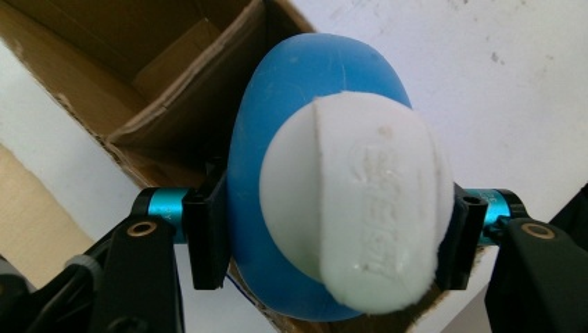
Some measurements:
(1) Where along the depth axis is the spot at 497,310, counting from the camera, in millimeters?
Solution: Maybe 72 mm.
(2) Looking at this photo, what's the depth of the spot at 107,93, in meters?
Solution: 0.198 m.
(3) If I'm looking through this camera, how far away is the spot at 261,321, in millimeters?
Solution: Around 286 mm.
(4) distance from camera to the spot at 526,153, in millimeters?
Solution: 301 mm from the camera.
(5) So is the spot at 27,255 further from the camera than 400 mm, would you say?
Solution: no
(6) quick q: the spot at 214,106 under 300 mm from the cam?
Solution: yes
